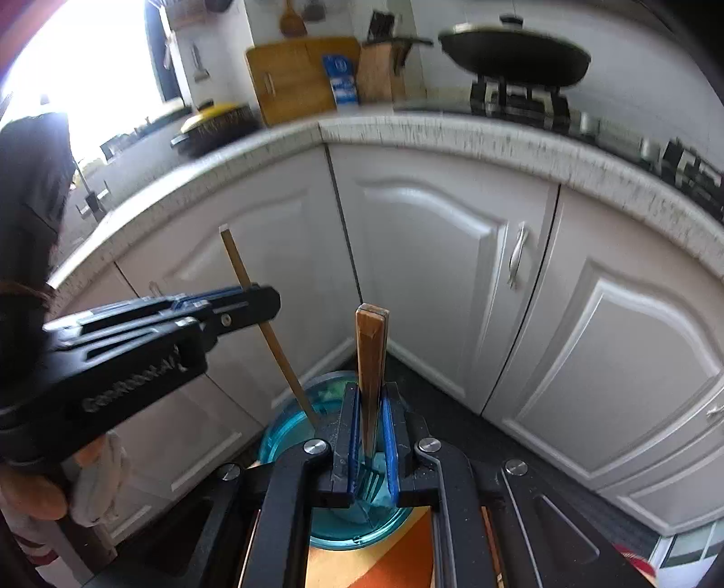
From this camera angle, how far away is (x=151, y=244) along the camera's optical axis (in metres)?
0.352

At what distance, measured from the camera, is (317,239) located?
0.615 meters

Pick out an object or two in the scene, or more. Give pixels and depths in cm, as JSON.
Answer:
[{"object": "flat wooden handle", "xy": [372, 348], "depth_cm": 9.9}]

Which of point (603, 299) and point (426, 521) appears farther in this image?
point (603, 299)

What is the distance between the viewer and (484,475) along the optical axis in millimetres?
66

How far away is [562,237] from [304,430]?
364 millimetres

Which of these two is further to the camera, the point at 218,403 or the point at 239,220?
the point at 218,403

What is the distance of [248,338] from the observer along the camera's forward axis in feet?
1.989

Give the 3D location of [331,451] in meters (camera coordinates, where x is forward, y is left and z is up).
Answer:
(0.077, 0.010, -0.039)

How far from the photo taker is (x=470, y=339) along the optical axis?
0.553 metres

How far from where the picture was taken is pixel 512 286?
1.281 ft

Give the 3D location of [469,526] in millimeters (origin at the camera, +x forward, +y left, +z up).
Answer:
(46, -23, -45)

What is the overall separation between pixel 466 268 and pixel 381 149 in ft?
0.823

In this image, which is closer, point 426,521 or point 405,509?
point 405,509

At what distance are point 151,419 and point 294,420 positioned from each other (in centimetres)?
54.7

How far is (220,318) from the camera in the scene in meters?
0.093

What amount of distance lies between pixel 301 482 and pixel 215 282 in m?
0.515

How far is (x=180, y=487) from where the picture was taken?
0.628m
